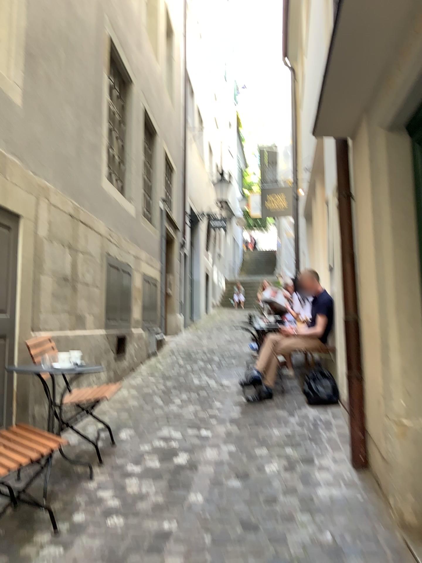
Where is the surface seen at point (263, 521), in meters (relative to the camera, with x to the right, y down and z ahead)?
(0.28, 1.30, 2.52)

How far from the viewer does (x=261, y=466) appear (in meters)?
3.26

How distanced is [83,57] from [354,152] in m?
2.91

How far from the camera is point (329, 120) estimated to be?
2959 millimetres

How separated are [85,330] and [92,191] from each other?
4.70ft

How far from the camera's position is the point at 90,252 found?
481 cm

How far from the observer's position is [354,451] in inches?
124

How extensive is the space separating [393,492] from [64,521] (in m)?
1.78

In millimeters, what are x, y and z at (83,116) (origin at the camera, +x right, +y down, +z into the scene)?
(-1265, -1609, 4617)

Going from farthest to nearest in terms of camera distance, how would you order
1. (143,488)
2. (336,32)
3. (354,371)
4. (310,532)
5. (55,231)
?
1. (55,231)
2. (354,371)
3. (143,488)
4. (310,532)
5. (336,32)

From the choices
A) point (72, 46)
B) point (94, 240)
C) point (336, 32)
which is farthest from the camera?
point (94, 240)

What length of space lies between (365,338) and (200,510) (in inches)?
58.4

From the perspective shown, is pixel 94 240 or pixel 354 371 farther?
pixel 94 240

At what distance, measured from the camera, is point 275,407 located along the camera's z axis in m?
4.73

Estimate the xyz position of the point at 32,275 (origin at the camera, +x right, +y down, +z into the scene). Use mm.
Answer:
(-1341, -37, 3510)

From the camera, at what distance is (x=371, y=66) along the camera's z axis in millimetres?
2346

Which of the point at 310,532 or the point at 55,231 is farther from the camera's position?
the point at 55,231

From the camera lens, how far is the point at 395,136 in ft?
8.29

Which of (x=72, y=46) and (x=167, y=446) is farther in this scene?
(x=72, y=46)

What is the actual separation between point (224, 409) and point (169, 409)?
1.83 feet

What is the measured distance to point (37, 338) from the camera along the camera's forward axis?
3029mm

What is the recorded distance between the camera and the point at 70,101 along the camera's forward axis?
4.28 m

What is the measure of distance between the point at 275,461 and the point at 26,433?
168cm
